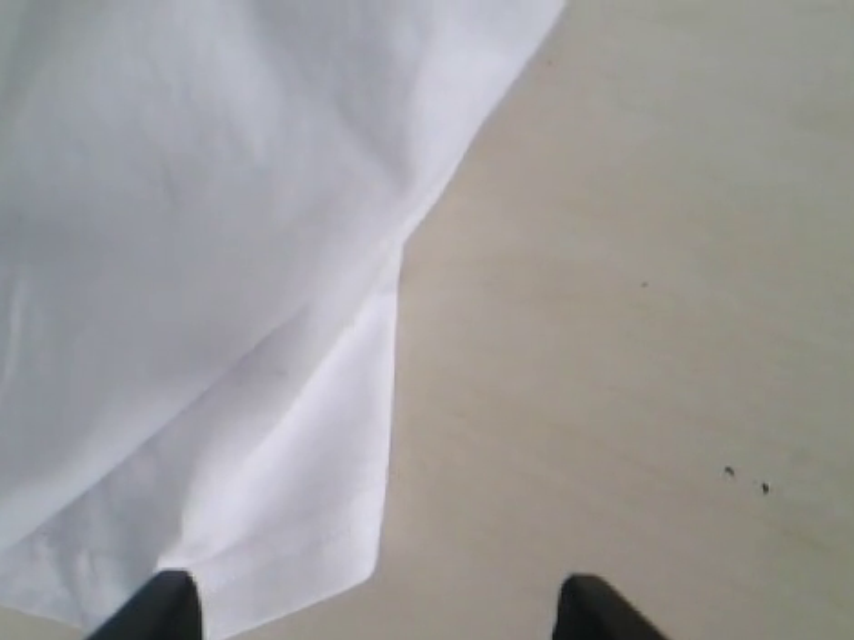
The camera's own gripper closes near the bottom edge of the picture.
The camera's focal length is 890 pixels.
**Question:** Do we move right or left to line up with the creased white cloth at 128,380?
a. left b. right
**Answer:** a

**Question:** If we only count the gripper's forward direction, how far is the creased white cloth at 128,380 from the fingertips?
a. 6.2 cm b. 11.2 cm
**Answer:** b

